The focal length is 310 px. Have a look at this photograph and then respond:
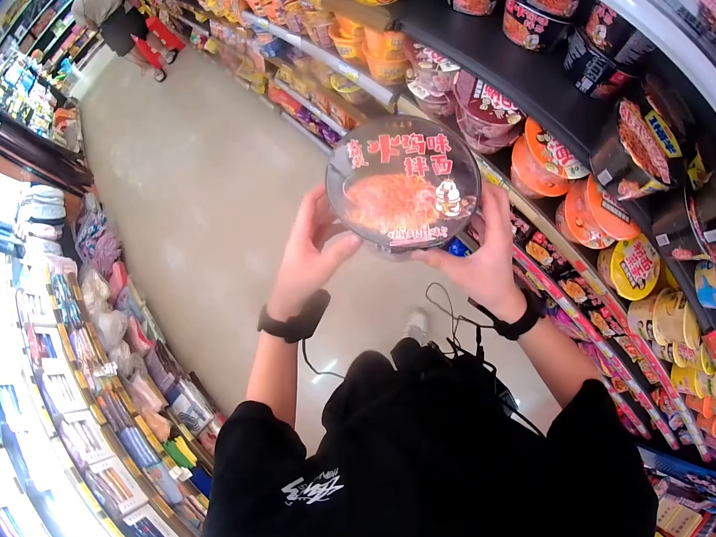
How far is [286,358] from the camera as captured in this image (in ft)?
1.194

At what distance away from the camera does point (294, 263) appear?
0.323 meters

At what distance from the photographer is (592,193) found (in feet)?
1.319

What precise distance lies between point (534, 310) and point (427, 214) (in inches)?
6.53

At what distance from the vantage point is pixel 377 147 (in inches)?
11.34

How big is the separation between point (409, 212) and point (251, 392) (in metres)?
0.290

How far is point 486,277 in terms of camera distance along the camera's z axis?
11.43 inches

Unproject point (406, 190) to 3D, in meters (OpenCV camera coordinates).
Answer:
(0.044, -0.072, 0.274)

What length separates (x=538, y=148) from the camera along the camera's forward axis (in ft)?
1.401

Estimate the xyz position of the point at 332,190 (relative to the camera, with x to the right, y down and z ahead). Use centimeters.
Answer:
(-2.5, -7.3, 28.0)

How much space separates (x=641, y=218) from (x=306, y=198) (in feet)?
1.712

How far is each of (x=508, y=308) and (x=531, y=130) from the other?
1.091 feet

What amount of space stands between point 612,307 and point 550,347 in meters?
0.492

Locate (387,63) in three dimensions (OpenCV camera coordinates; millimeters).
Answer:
(56, -472, 593)

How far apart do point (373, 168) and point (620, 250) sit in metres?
0.564

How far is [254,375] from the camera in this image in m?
0.354

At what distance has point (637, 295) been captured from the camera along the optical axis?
454mm

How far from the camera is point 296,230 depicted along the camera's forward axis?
0.323 meters
